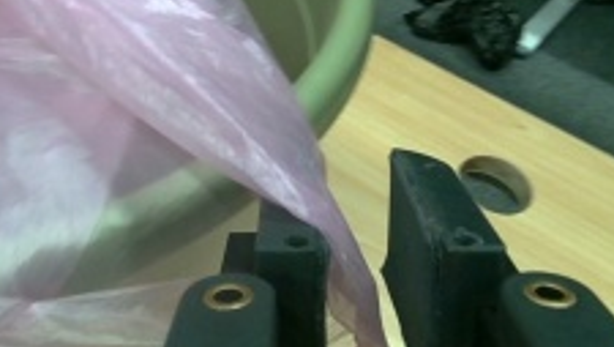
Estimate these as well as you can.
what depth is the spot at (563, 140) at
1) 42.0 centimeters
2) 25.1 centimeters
1

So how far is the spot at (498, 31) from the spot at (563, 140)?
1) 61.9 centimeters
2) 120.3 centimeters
2

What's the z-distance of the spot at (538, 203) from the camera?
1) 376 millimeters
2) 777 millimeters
1

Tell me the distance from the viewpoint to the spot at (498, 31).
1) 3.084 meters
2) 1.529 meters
2

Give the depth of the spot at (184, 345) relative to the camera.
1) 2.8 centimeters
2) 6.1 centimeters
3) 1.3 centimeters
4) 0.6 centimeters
2

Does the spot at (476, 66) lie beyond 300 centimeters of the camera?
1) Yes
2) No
2

